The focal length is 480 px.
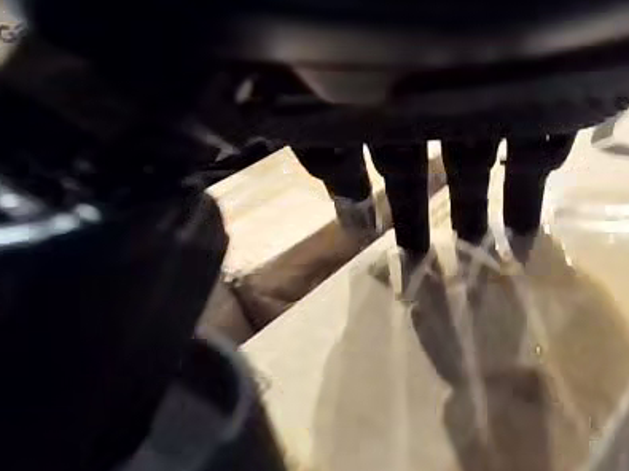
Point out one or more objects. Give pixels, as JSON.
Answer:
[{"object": "film-wrapped cardboard box", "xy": [593, 347]}]

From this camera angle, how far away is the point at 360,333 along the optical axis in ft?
0.443

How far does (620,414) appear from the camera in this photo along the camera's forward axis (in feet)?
0.334

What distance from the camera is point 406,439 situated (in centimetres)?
11.0

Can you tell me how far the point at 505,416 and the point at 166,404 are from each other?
7.7cm

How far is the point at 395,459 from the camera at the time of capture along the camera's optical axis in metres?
0.107

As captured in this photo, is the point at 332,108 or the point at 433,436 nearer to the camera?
the point at 332,108

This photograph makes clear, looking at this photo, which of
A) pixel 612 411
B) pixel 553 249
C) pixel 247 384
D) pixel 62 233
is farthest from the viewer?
pixel 553 249

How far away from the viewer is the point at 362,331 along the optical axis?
13.5cm

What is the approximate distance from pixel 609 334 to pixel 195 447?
0.333 feet

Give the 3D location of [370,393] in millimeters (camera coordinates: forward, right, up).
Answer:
(122, 14, -41)

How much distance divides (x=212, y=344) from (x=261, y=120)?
36 mm

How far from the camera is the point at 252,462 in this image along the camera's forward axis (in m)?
0.074

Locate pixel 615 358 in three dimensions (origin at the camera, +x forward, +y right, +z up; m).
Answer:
(0.107, 0.073, -0.030)

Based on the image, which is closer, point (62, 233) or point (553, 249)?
point (62, 233)

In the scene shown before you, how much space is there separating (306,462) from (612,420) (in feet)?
0.239

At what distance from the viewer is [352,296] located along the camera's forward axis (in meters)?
0.151

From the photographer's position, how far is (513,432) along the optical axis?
4.09 inches
